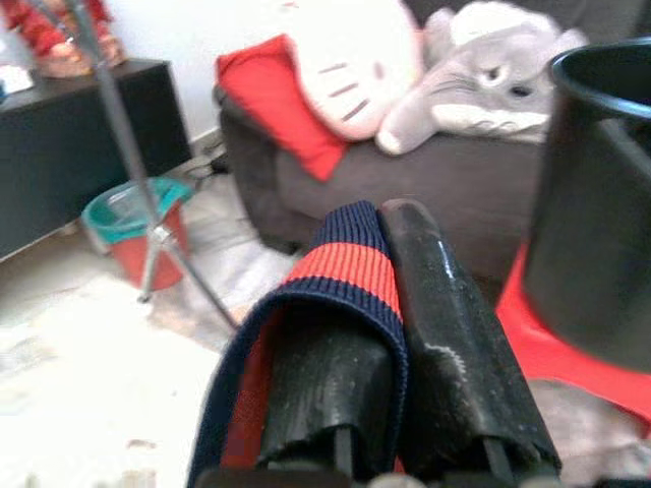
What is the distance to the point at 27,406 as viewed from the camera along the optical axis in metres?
0.95

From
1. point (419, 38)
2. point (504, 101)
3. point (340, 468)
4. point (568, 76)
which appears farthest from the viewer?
point (419, 38)

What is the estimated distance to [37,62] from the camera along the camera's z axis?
122.6 cm

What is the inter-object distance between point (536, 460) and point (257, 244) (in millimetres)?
1360

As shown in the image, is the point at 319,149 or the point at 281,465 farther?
the point at 319,149

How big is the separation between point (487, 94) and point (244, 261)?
848mm

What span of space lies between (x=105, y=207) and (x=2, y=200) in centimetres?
24.7

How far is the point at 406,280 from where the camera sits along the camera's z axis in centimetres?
6.6

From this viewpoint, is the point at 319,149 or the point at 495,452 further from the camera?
the point at 319,149

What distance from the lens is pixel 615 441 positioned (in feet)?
2.59

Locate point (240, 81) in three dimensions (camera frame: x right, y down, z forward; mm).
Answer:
(-190, -348, 913)

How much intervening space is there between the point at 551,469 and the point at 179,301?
1.23 metres

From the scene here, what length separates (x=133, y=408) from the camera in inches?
36.45

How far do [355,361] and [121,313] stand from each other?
1259mm

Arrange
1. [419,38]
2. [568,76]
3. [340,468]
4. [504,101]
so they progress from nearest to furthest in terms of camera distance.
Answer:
1. [340,468]
2. [568,76]
3. [504,101]
4. [419,38]

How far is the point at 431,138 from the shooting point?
0.92 metres

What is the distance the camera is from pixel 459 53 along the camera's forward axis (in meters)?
0.87

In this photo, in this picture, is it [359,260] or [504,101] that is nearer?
[359,260]

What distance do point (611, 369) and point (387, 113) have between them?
2.050 ft

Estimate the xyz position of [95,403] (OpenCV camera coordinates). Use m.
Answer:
(-0.530, 0.375, 0.943)

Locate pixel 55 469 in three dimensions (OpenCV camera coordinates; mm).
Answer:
(-546, 463, 832)

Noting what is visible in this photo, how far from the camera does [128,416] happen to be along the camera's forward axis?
910mm

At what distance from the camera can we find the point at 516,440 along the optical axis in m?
0.07
